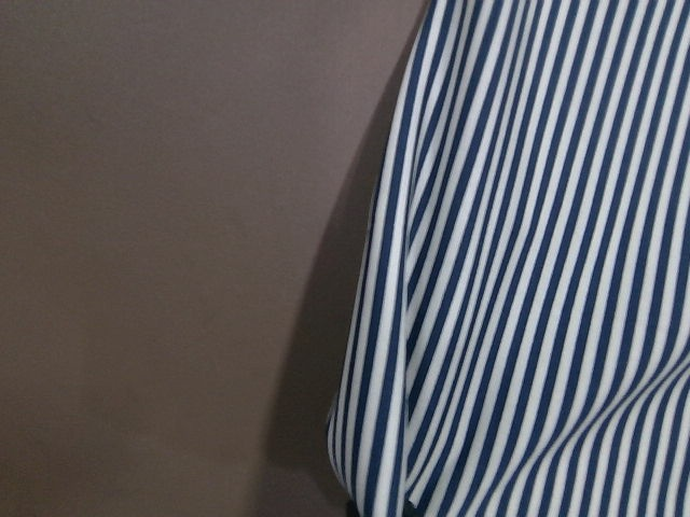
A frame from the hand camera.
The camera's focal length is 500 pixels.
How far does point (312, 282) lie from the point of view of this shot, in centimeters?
Approximately 17.3 centimeters.
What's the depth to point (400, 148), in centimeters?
Approximately 15.9 centimeters.
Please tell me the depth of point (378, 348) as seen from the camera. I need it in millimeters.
Approximately 141 millimeters.
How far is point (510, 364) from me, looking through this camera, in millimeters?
Approximately 170 millimeters.
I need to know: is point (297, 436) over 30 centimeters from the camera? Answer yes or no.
No.
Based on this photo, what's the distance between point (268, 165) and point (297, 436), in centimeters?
Approximately 9.4 centimeters.
